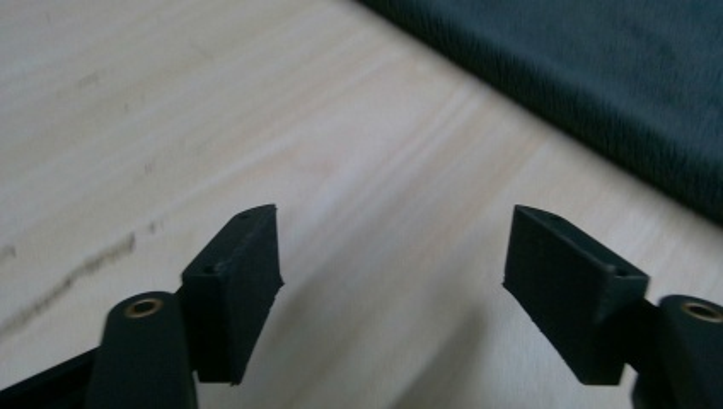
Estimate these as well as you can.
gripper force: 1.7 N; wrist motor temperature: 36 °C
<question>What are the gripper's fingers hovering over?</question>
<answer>They are over a pale surface with a wood-like grain.</answer>
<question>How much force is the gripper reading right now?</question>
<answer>1.7 N</answer>
<question>How far away from the viewer does point (x=116, y=150) sit? Roughly is fine.</question>
<answer>Around 14 centimeters.</answer>
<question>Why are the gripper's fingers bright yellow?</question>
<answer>They aren't yellow; they're black.</answer>
<question>Tell me how far into the scene point (x=575, y=46) sits, measured from the camera. Roughly is fine.</question>
<answer>Roughly 16 centimeters.</answer>
<question>Which sits closer to the camera, the point at pixel (x=597, y=84) or point (x=659, y=285), in this frame?</question>
<answer>point (x=659, y=285)</answer>
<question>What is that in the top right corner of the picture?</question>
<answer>It looks like a piece of dark, soft fabric with a thick edge.</answer>
